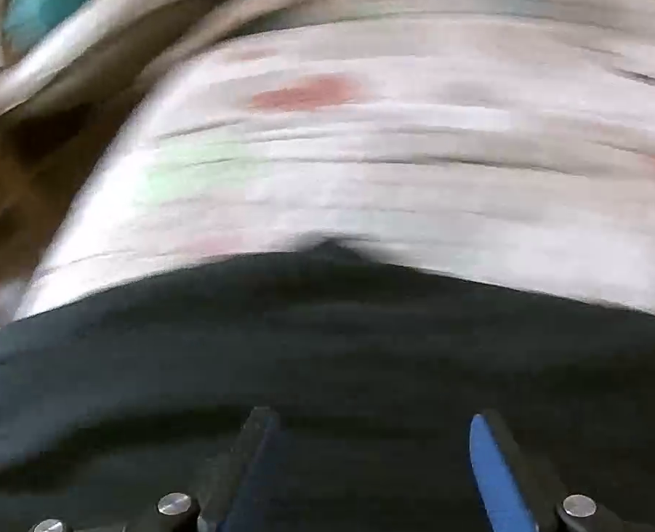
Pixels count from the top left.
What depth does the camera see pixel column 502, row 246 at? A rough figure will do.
236 millimeters
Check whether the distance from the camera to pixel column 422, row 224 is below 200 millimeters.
no
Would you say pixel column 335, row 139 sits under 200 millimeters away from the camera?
no
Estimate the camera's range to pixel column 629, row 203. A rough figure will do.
229 millimeters
